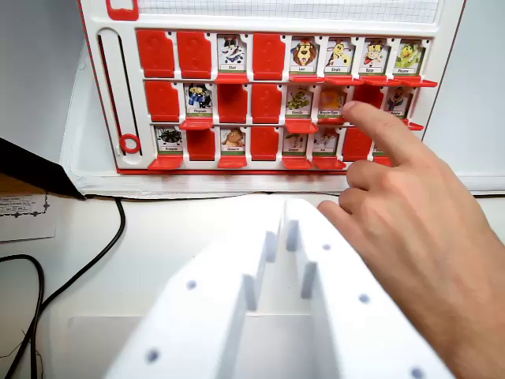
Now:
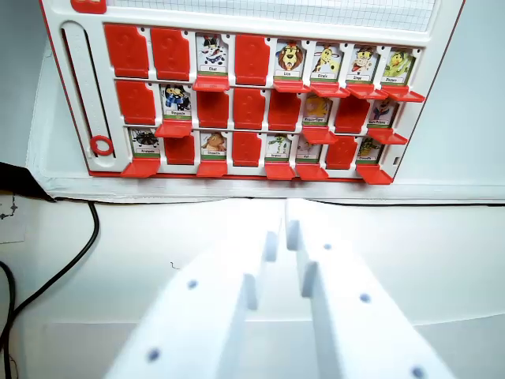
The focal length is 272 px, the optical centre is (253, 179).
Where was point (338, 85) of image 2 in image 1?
[352, 77]
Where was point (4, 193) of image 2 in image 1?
[38, 191]
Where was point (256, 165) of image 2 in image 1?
[274, 159]
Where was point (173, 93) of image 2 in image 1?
[196, 92]
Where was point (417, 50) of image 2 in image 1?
[426, 41]
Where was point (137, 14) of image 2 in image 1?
[165, 19]
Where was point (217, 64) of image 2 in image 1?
[236, 62]
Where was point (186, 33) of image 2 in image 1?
[208, 35]
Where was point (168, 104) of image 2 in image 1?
[191, 102]
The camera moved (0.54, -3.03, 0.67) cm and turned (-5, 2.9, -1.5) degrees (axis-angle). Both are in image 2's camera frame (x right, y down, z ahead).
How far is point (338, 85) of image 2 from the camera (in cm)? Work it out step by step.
Same point in image 1: (352, 77)
Lens distortion: small
Without the rotation = (352, 77) rotated by (5, -2.9, 1.5) degrees = (343, 54)
Shift in y = 54 − 85 = -31 px
Pixels from centre = 54 − 179 = -125 px
Depth = (focal length × move down − pixels from centre × move ahead) ÷ shift = (272 × (-3.03) − (-125) × 0.67) ÷ (-31) = (-824.16 − (-83.75)) ÷ (-31) = -740.41 ÷ (-31) = 23.9 cm
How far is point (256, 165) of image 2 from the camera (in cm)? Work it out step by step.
Same point in image 1: (274, 159)
Lens distortion: small
Without the rotation = (274, 159) rotated by (5, -2.9, 1.5) degrees = (261, 135)
Shift in y = 135 − 165 = -30 px
Pixels from centre = 135 − 179 = -44 px
Depth = (focal length × move down − pixels from centre × move ahead) ÷ shift = (272 × (-3.03) − (-44) × 0.67) ÷ (-30) = (-824.16 − (-29.48)) ÷ (-30) = -794.68 ÷ (-30) = 26.5 cm
